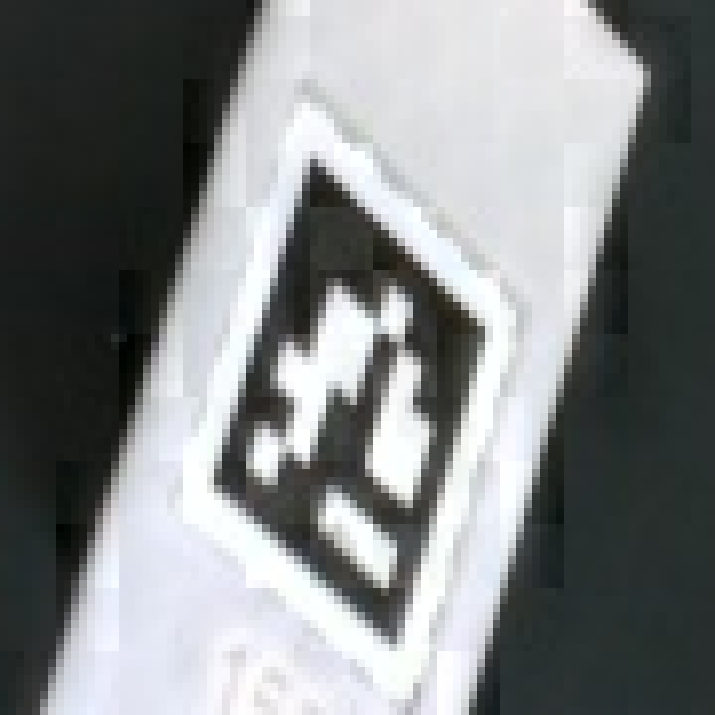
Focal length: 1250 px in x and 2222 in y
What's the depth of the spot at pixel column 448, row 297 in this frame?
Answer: Approx. 12.4 centimeters
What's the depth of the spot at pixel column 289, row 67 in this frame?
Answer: Approx. 12.2 centimeters
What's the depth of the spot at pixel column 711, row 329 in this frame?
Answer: Approx. 16.7 centimeters
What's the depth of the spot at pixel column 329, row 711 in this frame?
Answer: Approx. 12.2 centimeters
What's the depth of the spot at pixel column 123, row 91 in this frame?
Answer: Approx. 15.4 centimeters
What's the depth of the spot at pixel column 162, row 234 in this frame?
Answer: Approx. 15.4 centimeters
